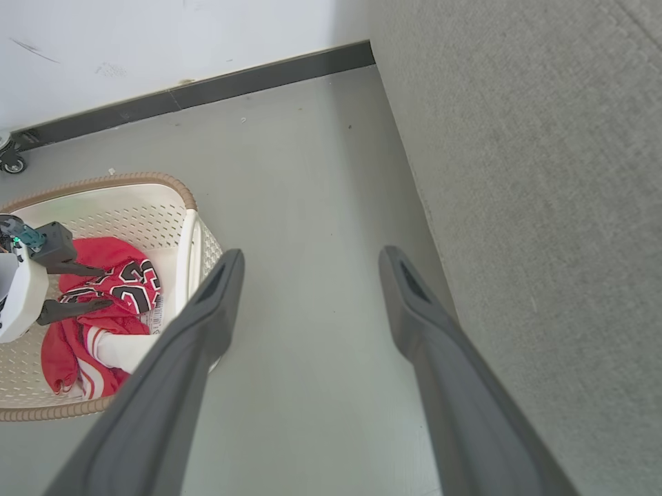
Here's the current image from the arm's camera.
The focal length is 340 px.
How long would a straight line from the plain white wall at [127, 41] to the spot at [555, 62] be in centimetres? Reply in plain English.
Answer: That's roughly 55.1 cm.
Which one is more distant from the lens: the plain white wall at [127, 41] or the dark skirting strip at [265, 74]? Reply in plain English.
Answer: The dark skirting strip.
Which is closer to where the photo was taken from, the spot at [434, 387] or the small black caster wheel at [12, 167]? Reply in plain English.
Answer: The spot at [434, 387], it seems.
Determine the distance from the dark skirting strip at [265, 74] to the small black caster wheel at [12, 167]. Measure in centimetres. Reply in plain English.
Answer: I'd say 49.6 cm.
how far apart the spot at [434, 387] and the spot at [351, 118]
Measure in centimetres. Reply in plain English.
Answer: The distance is about 51.9 cm.
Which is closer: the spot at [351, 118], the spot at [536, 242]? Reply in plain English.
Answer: It's the spot at [536, 242].
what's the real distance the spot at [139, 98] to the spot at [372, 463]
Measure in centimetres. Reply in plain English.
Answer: approx 63.9 cm
